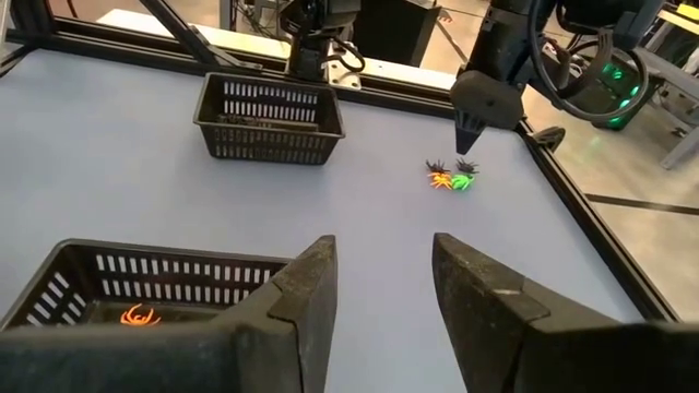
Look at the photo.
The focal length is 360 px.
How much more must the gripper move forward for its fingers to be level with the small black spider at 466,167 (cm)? Still 37.0 centimeters.
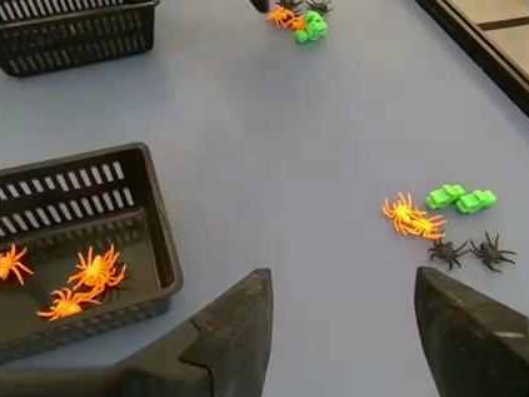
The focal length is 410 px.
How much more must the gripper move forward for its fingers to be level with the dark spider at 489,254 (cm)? Still 18.3 centimeters.
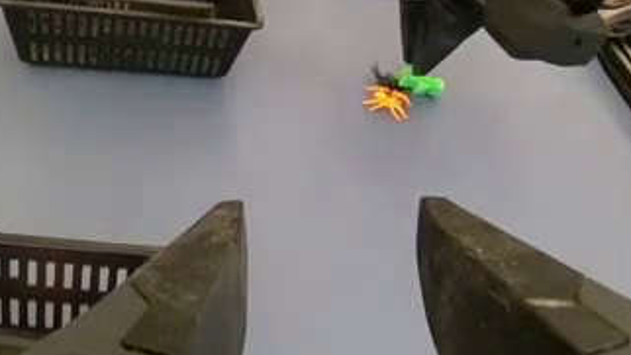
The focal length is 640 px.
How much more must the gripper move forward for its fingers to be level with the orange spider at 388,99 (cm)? Still 32.6 centimeters.
